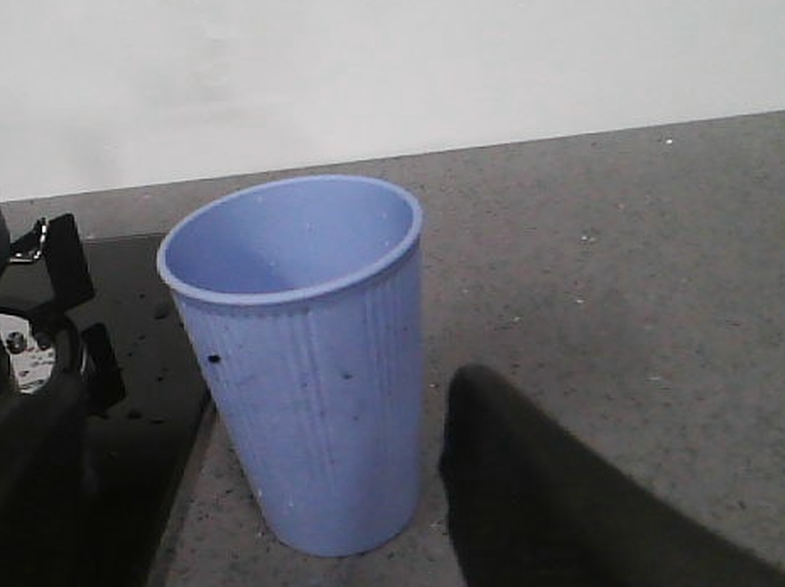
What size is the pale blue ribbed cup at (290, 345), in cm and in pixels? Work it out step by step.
Real span ≈ 12.3 cm
Edges: (288, 179), (293, 547)
Apparent span = √((293 − 288)² + (547 − 179)²) = 368 px
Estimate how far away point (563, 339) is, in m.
0.354
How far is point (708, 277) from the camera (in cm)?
37.6
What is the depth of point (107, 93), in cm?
61.0
